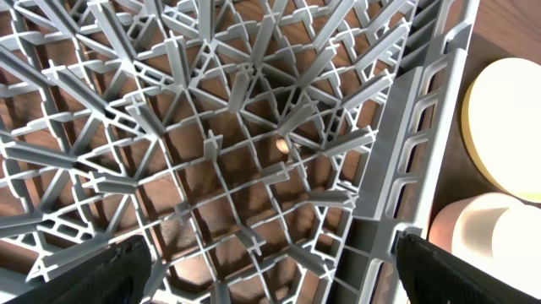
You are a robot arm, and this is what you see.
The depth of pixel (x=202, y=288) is 25.7 centimeters.
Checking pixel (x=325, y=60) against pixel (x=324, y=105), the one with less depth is pixel (x=325, y=60).
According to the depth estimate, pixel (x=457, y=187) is 32.4 centimeters from the camera.
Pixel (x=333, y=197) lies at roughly 23.1 centimeters from the camera.
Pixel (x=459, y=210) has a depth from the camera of 25.5 centimeters.
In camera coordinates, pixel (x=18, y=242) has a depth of 21.6 centimeters.
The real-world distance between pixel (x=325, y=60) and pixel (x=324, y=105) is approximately 8.2 centimeters.
